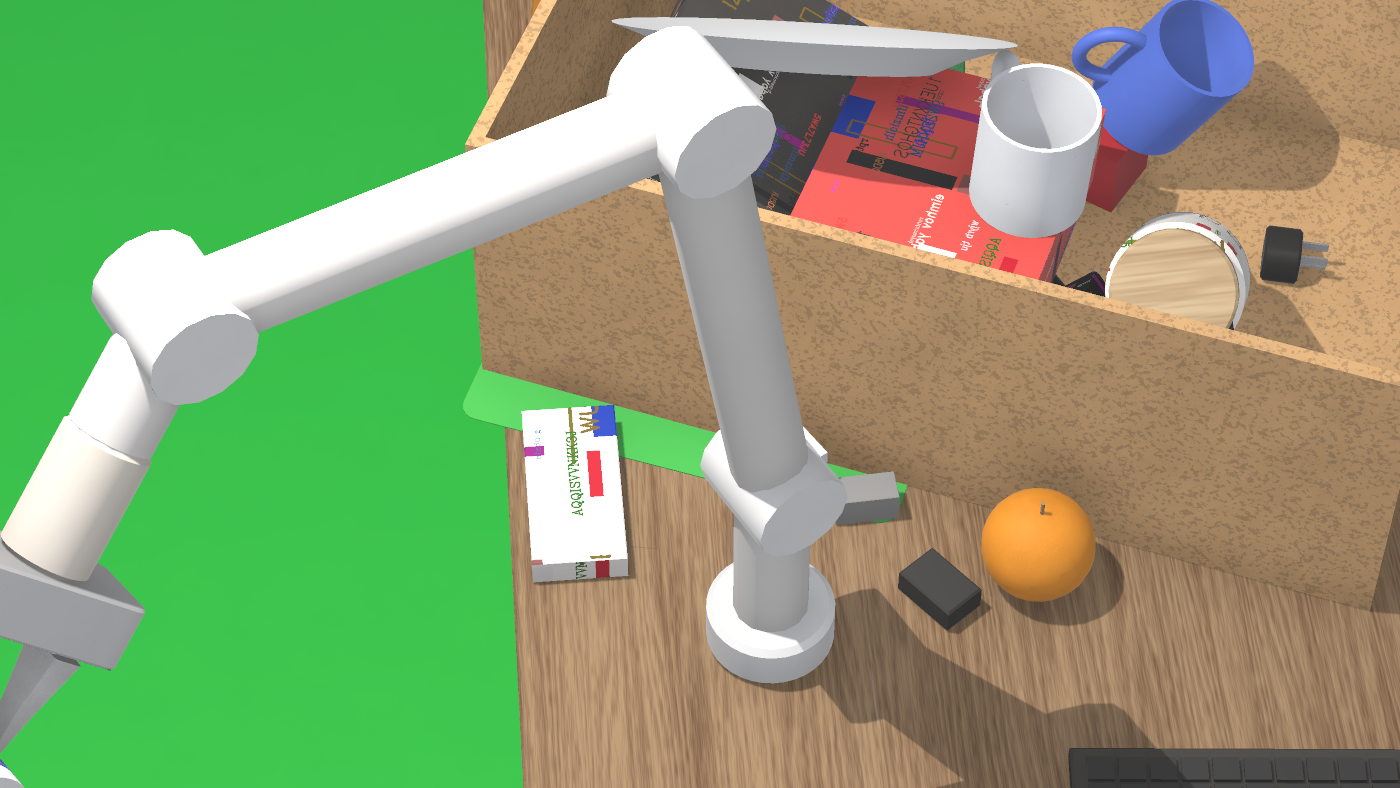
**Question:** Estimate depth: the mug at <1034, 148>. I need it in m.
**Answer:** 2.24 meters

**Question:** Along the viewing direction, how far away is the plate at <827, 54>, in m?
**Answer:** 2.22 meters

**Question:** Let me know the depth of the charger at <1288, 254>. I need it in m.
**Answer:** 2.43 meters

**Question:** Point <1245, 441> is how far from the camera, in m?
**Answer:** 2.20 meters

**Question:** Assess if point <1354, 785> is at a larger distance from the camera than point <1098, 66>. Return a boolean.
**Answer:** false

